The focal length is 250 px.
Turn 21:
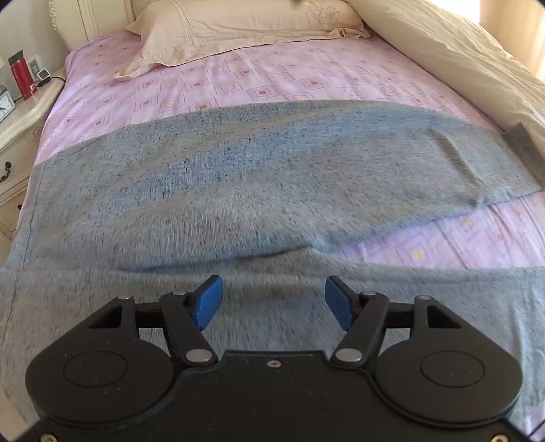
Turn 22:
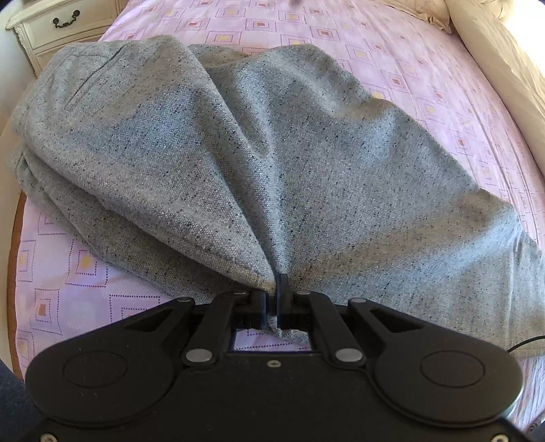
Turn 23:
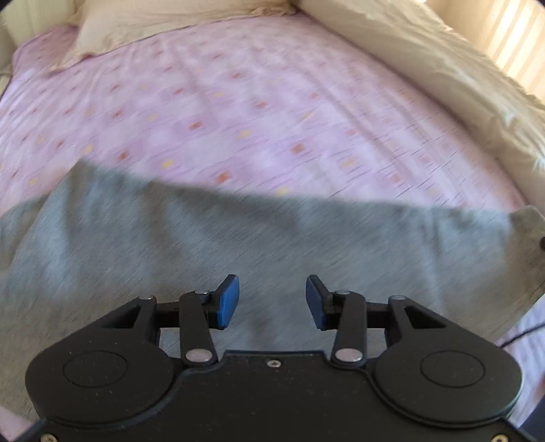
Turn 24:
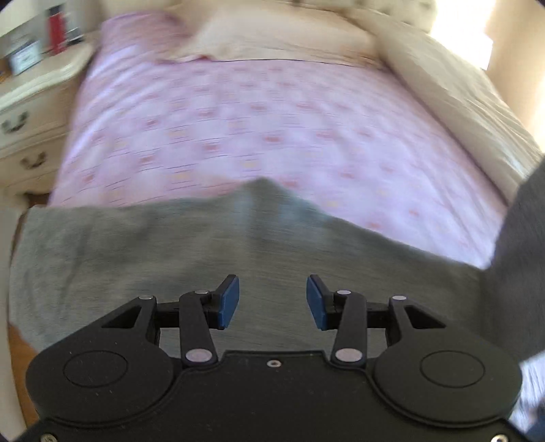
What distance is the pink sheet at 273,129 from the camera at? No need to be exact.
350 mm
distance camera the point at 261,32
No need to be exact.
477 mm
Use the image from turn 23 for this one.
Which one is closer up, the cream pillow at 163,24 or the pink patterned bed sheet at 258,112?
the pink patterned bed sheet
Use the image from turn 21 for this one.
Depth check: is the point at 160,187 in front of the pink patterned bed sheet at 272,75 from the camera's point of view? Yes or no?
yes
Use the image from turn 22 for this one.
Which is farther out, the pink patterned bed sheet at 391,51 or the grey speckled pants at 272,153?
the pink patterned bed sheet
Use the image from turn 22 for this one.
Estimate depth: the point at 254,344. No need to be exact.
134 mm
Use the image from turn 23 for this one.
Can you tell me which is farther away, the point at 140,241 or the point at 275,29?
the point at 275,29
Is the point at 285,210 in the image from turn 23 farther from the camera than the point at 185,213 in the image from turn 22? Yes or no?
yes
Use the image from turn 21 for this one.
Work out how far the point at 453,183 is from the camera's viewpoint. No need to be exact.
234 mm
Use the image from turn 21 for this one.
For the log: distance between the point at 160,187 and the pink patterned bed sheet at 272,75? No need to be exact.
264 mm
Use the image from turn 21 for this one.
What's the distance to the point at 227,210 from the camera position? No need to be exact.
187 mm
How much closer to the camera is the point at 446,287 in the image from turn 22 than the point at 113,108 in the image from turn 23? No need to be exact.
94 mm
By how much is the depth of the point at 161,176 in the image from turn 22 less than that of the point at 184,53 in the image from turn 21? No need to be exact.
276 mm
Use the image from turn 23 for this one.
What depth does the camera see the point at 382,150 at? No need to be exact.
280 mm
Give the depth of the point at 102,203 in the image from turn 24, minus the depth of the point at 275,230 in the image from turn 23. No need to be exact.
43 mm
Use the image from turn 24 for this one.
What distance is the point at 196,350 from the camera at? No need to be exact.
62 mm
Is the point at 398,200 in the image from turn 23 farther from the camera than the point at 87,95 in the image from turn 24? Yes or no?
no
